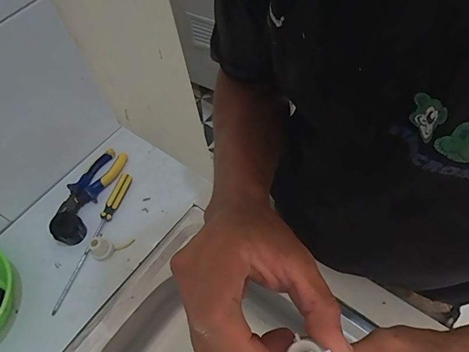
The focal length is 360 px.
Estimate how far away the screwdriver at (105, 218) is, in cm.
55.3
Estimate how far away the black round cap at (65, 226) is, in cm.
55.8
